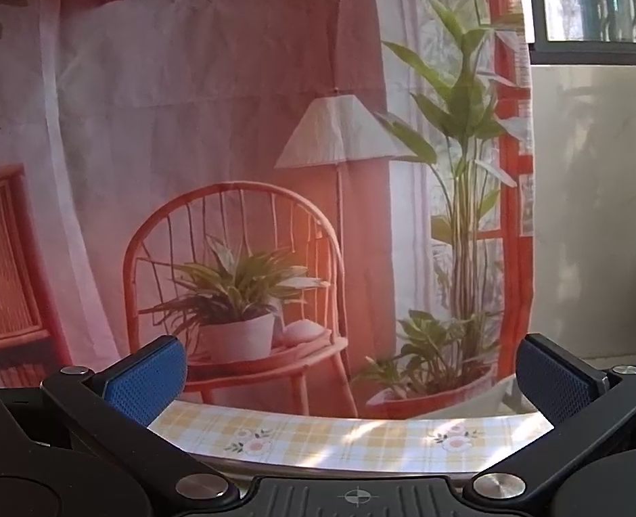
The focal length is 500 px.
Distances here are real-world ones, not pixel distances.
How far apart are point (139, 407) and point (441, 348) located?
105.6 cm

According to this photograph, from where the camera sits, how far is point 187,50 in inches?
29.56

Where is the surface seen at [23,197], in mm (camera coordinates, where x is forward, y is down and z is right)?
(713, -89, -478)

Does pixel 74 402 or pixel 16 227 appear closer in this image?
pixel 74 402

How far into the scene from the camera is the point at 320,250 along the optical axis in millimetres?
932

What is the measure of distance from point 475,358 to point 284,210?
23.21 inches

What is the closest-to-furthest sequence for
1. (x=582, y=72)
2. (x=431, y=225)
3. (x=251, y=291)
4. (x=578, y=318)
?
(x=251, y=291) → (x=431, y=225) → (x=582, y=72) → (x=578, y=318)

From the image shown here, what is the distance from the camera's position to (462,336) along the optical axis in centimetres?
110.8

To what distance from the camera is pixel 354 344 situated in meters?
1.027

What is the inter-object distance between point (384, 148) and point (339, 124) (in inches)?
4.04

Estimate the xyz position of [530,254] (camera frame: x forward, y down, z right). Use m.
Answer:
(1.126, -0.005, 0.501)

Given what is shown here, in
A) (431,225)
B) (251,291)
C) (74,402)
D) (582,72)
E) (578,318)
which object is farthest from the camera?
(578,318)

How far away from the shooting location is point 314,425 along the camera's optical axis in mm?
695

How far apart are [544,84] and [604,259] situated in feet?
1.911

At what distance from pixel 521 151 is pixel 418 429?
2.264ft

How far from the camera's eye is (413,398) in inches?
43.77

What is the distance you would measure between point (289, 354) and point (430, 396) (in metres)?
0.376

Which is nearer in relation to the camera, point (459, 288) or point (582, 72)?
point (459, 288)

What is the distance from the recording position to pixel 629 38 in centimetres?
130.1

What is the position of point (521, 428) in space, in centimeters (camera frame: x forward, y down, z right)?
(61.7, 23.4, 27.0)

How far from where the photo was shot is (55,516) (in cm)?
4.9

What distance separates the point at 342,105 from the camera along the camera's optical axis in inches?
34.07

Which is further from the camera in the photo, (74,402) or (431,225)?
(431,225)
